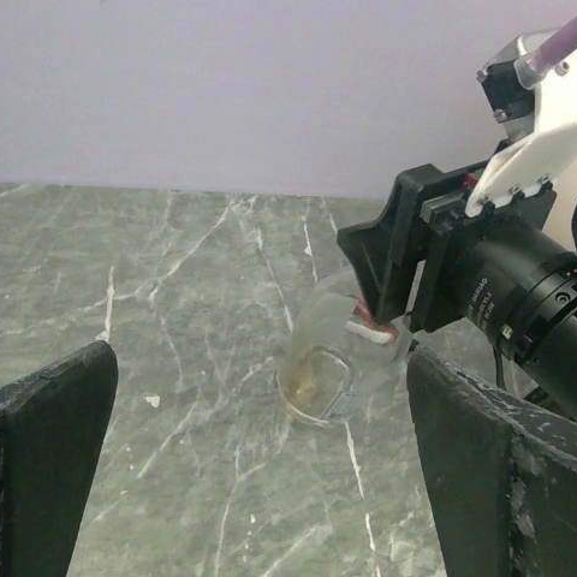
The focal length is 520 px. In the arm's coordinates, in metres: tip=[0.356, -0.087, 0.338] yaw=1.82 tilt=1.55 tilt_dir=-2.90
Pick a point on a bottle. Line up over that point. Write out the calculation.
Bottle: at (344, 360)
Spot straight below the gripper: (183, 564)
Offset right in the image ~ 0.101 m
Offset up in the image ~ 0.128 m
Image right, in the arm's axes = (cos(yaw), sin(yaw)) = (cos(1.82), sin(1.82)) = (-0.247, 0.969)
Image up, in the arm's axes = (-sin(yaw), cos(yaw)) = (-0.969, -0.247)
Move = offset right * image right + offset up * image up = 0.101 * (-0.247, 0.969) + 0.128 * (-0.969, -0.247) = (-0.149, 0.066) m
New position = tip + move = (0.356, -0.087) + (-0.149, 0.066) = (0.207, -0.021) m
Distance to move = sqrt((-0.149)**2 + 0.066**2) = 0.163 m
Lined up before the move (within 0.02 m)? 0.163 >= 0.02, so no
